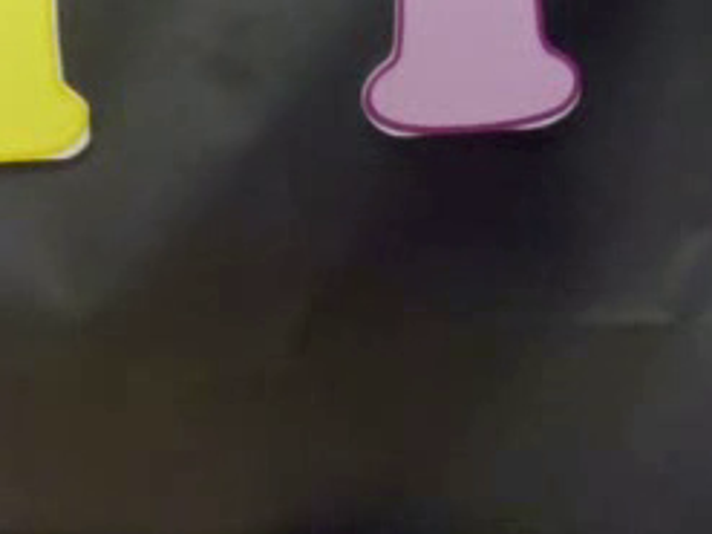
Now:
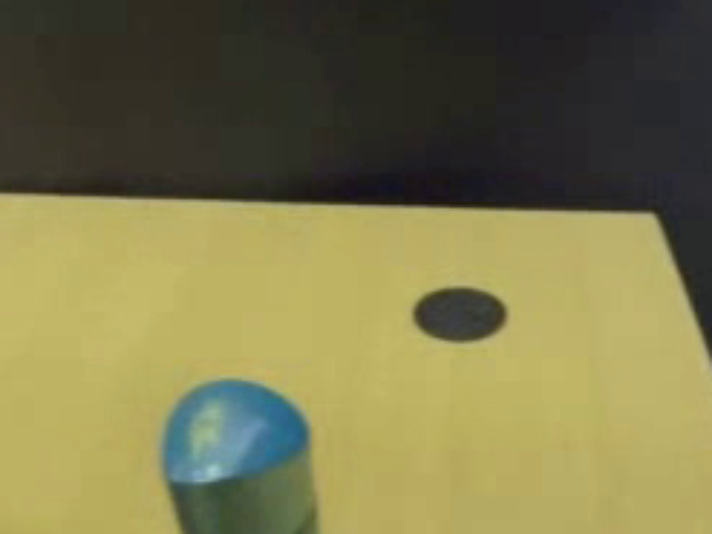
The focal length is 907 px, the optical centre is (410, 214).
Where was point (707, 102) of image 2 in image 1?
[582, 448]
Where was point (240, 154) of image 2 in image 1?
[178, 512]
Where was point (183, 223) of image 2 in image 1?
out of view
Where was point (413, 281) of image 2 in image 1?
out of view
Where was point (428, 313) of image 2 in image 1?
out of view
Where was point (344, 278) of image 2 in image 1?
out of view
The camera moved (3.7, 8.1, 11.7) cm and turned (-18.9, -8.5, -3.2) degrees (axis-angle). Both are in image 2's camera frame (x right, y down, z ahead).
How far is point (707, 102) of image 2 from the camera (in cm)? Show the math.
Same point in image 1: (582, 448)
Lens distortion: too large to triangulate
Depth ≈ 63.3 cm
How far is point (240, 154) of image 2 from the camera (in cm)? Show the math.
Same point in image 1: (178, 512)
Lens distortion: too large to triangulate
Depth ≈ 69.7 cm
